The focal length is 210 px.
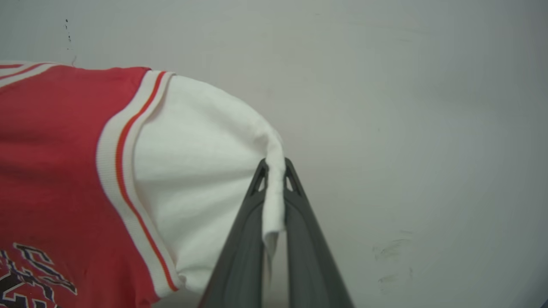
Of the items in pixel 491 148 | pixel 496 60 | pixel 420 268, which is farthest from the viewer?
pixel 420 268

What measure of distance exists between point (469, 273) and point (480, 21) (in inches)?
23.66

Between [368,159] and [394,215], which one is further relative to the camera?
[394,215]

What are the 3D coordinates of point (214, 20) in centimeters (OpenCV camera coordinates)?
(-9.6, -21.7, 33.4)

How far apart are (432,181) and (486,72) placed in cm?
22.3

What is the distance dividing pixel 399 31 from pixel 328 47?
125 millimetres

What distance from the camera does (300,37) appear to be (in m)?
0.346

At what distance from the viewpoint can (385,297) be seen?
540 mm

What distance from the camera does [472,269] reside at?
523 millimetres

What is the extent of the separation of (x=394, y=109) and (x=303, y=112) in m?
0.171

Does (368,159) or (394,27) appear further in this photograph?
(368,159)

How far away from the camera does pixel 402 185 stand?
43.6 cm

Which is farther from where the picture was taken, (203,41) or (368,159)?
(368,159)

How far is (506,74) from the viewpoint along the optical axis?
352mm

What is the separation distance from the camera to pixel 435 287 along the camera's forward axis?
538mm

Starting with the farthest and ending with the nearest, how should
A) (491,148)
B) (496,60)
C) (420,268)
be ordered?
(420,268) → (491,148) → (496,60)

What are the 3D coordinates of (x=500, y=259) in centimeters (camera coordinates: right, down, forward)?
(59.9, 27.9, 51.7)

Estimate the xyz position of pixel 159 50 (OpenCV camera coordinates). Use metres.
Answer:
(-0.191, -0.174, 0.344)

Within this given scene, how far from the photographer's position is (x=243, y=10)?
332mm

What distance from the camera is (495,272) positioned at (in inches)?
21.04

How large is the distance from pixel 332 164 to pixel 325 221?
13.1 centimetres

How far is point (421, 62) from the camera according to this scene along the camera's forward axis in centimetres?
36.4

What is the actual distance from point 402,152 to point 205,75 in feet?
1.312
